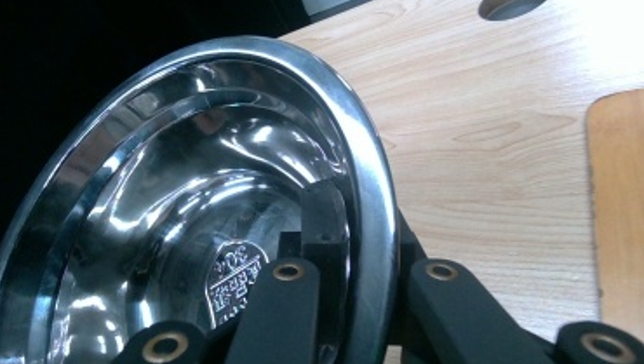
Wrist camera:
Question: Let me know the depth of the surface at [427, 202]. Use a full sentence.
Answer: Seen from the camera, the surface at [427, 202] lies at a depth of 213 millimeters.

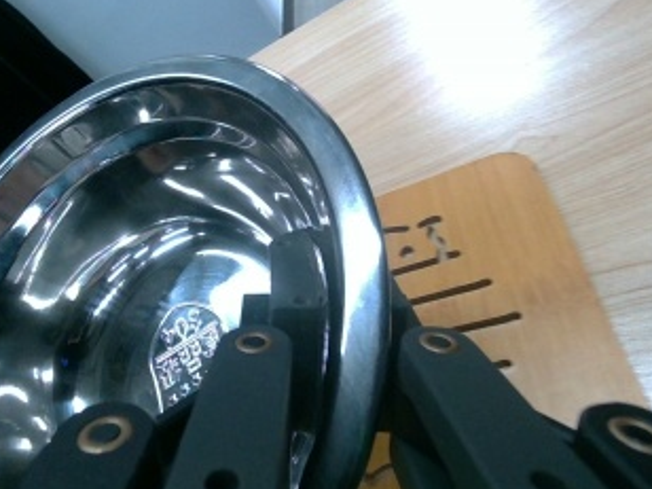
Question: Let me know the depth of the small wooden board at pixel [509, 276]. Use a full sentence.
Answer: Seen from the camera, the small wooden board at pixel [509, 276] lies at a depth of 167 millimeters.

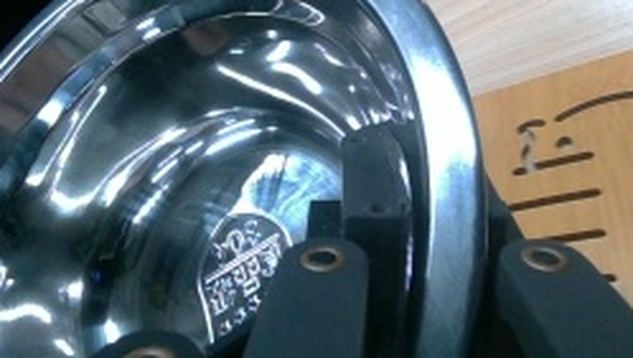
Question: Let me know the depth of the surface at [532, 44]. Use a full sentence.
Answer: Seen from the camera, the surface at [532, 44] lies at a depth of 229 millimeters.

